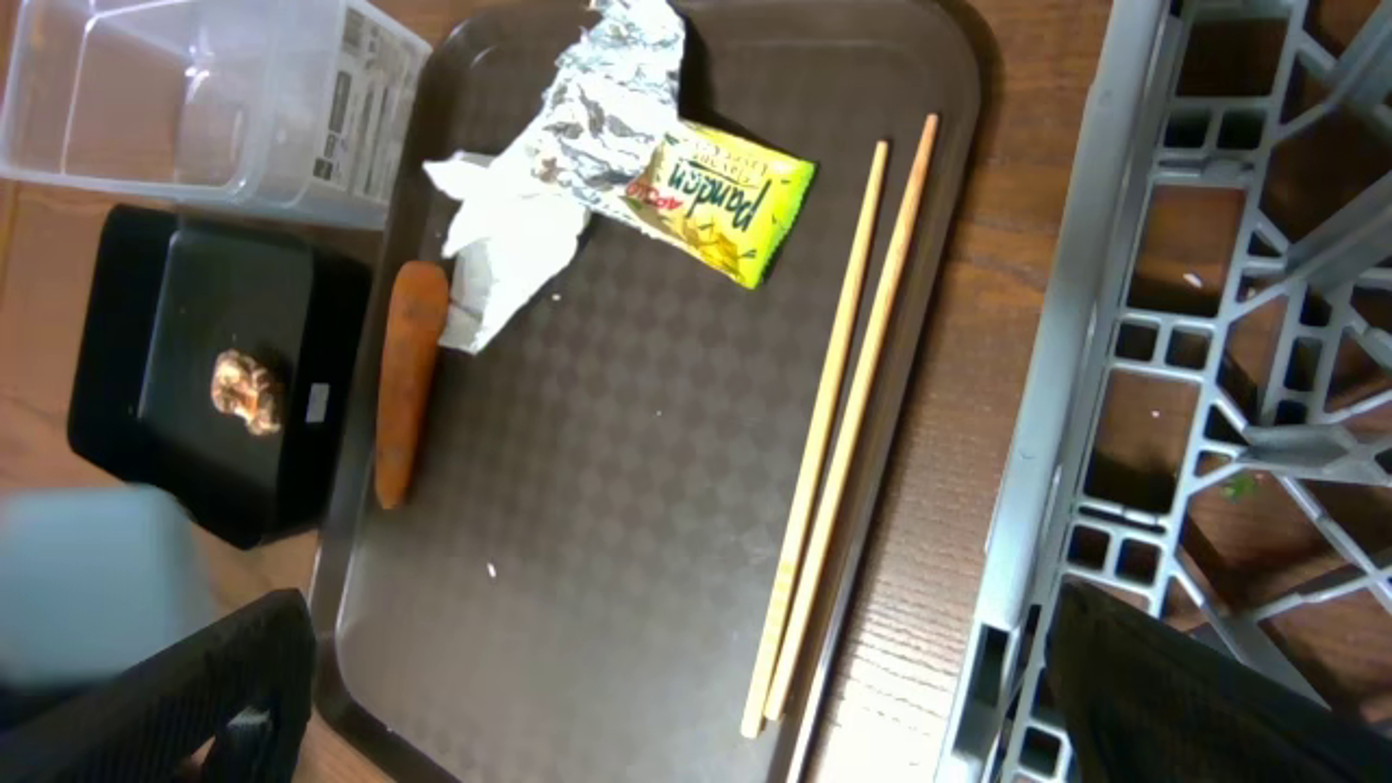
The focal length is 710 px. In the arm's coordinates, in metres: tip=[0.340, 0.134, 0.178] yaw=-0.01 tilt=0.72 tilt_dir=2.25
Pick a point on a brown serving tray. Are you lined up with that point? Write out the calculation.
Brown serving tray: pixel (538, 605)
Going straight down, the gripper lands at: (941, 529)
Gap right in the image ≈ -0.188 m
Gap up in the image ≈ -0.046 m
Image right, in the arm's axes = (cos(yaw), sin(yaw)) = (cos(-0.01), sin(-0.01)) = (1.000, -0.010)
Image up, in the arm's axes = (-sin(yaw), cos(yaw)) = (0.010, 1.000)
Move = gap right × image right + gap up × image up = -0.188 × (1.000, -0.010) + (-0.046) × (0.010, 1.000) = (-0.188, -0.044) m
Goal = tip + move = (0.340, 0.134) + (-0.188, -0.044) = (0.152, 0.090) m
Distance to move = √((-0.188)² + (-0.044)²) = 0.193 m
Lined up (within 0.02 m)? 0.193 ≥ 0.02, so no
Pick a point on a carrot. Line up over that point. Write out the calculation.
Carrot: pixel (418, 307)
Going straight down, the gripper lands at: (941, 529)
Gap right in the image ≈ -0.252 m
Gap up in the image ≈ 0.103 m
Image right, in the arm's axes = (cos(yaw), sin(yaw)) = (cos(-0.01), sin(-0.01)) = (1.000, -0.010)
Image up, in the arm's axes = (-sin(yaw), cos(yaw)) = (0.010, 1.000)
Move = gap right × image right + gap up × image up = -0.252 × (1.000, -0.010) + 0.103 × (0.010, 1.000) = (-0.251, 0.106) m
Goal = tip + move = (0.340, 0.134) + (-0.251, 0.106) = (0.089, 0.240) m
Distance to move = √((-0.251)² + 0.106²) = 0.272 m
Lined up before moving (within 0.02 m)? 0.272 ≥ 0.02, so no
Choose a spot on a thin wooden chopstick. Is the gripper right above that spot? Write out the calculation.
Thin wooden chopstick: pixel (901, 240)
Going straight down, the gripper lands at: (941, 529)
Gap right in the image ≈ -0.009 m
Gap up in the image ≈ 0.107 m
Image right, in the arm's axes = (cos(yaw), sin(yaw)) = (cos(-0.01), sin(-0.01)) = (1.000, -0.010)
Image up, in the arm's axes = (-sin(yaw), cos(yaw)) = (0.010, 1.000)
Move = gap right × image right + gap up × image up = -0.009 × (1.000, -0.010) + 0.107 × (0.010, 1.000) = (-0.008, 0.107) m
Goal = tip + move = (0.340, 0.134) + (-0.008, 0.107) = (0.332, 0.241) m
Distance to move = √((-0.008)² + 0.107²) = 0.107 m
Lined up (within 0.02 m)? 0.107 ≥ 0.02, so no
